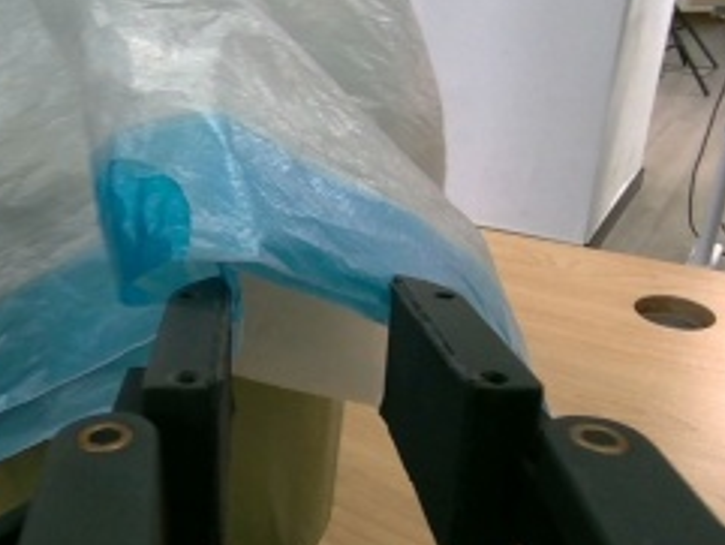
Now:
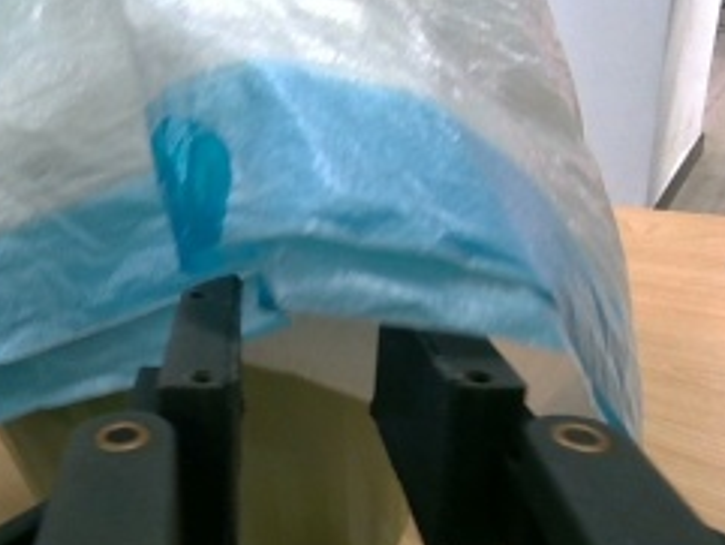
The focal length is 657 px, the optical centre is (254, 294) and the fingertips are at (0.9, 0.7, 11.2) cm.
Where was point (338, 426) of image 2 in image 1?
[270, 433]
